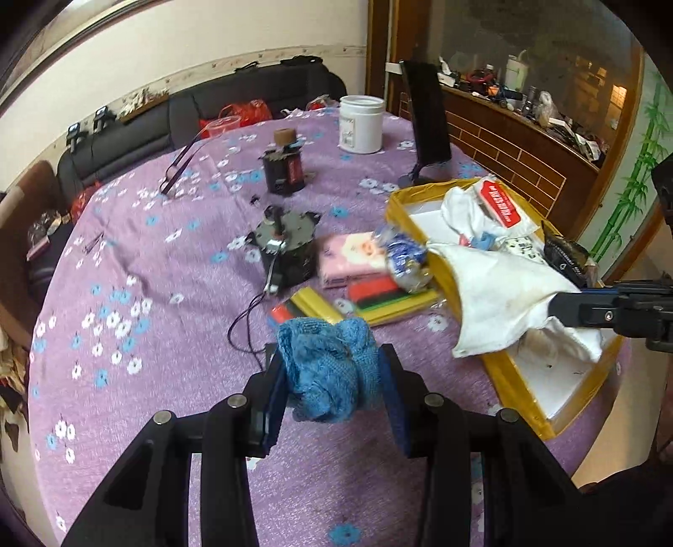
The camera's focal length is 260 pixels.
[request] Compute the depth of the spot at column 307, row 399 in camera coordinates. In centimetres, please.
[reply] About 9.6cm.
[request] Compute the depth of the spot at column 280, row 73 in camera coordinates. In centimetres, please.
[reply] About 111.5cm.
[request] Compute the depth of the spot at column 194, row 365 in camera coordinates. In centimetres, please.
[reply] About 20.4cm.
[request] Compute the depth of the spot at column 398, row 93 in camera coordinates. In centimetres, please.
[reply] About 116.0cm.
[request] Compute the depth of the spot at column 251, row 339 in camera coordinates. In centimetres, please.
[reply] About 22.3cm.
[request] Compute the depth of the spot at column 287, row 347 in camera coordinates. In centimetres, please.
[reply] About 10.2cm.
